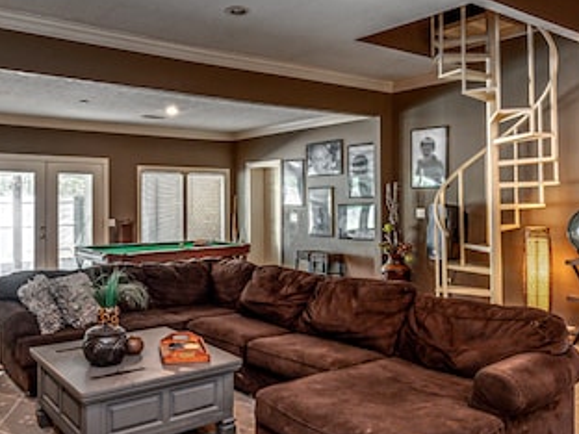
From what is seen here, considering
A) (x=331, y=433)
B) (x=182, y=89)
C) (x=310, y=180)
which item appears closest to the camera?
(x=331, y=433)

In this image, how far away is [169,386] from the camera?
2.67m

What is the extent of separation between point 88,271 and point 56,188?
4052mm

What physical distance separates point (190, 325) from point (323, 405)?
1.89m

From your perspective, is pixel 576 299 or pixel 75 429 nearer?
pixel 75 429

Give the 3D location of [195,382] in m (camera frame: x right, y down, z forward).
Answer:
(-0.52, 0.91, 2.78)

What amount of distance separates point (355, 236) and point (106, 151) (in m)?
4.21

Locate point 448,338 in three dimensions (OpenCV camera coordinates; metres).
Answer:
(0.85, 0.67, 3.02)

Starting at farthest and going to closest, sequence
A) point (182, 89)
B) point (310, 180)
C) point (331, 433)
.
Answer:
1. point (310, 180)
2. point (182, 89)
3. point (331, 433)

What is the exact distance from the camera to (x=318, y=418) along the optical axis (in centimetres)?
230

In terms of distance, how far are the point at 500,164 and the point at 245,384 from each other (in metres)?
3.33

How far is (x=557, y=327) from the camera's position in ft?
9.27

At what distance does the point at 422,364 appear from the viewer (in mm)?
3087

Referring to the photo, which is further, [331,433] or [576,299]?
[576,299]

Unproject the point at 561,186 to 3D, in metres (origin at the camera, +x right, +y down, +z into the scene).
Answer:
(2.70, -0.31, 5.68)

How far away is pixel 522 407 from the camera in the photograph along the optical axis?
92.5 inches

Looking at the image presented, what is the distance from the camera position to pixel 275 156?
355 inches

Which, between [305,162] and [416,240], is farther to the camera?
[305,162]

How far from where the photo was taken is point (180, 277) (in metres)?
4.59

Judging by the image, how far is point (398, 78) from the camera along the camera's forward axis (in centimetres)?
695

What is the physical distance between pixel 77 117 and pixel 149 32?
11.9 feet

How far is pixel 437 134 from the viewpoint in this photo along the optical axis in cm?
675

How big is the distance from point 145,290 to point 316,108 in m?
3.19
